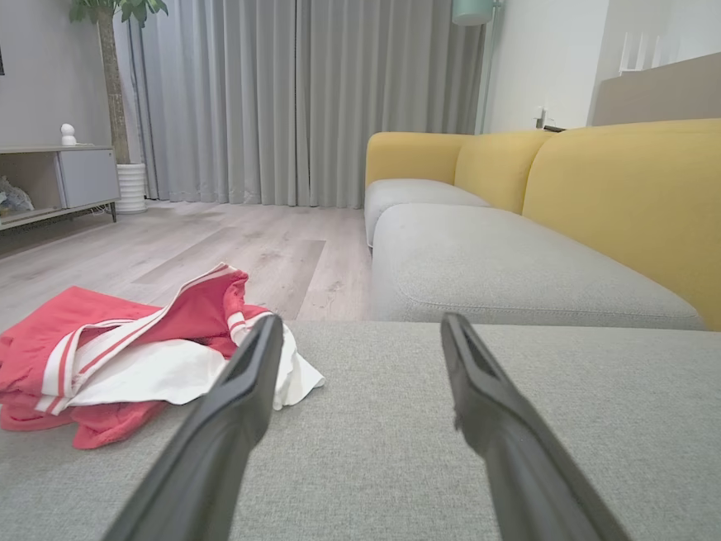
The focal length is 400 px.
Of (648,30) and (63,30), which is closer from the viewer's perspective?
(648,30)

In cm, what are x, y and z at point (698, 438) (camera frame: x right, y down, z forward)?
(24.9, 12.4, 28.2)

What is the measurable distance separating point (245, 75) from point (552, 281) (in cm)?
346.3

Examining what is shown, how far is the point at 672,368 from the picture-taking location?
1.263ft

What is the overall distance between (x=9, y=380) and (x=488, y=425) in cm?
30.8

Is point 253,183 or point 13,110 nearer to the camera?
point 13,110

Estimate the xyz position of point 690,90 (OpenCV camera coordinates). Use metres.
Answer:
(1.028, -0.562, 1.249)

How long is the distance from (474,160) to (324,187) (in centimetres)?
165.8

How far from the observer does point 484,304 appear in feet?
2.22

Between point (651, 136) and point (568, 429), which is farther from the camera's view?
point (651, 136)

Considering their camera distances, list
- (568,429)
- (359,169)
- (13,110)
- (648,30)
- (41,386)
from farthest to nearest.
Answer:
(359,169) → (13,110) → (648,30) → (568,429) → (41,386)

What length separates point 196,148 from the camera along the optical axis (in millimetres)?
3622

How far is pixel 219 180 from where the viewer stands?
12.133 ft

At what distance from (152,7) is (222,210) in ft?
4.71

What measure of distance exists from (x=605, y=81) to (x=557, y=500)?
2101mm

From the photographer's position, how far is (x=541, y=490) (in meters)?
0.06

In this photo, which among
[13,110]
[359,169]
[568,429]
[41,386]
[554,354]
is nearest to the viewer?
[41,386]

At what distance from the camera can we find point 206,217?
304.5 centimetres

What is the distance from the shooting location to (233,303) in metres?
0.35

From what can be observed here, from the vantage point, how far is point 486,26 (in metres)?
3.37

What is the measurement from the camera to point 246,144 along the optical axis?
3.62 metres

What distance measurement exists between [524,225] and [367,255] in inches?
40.86

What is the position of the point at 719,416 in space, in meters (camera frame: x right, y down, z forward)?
(0.289, 0.117, 0.307)
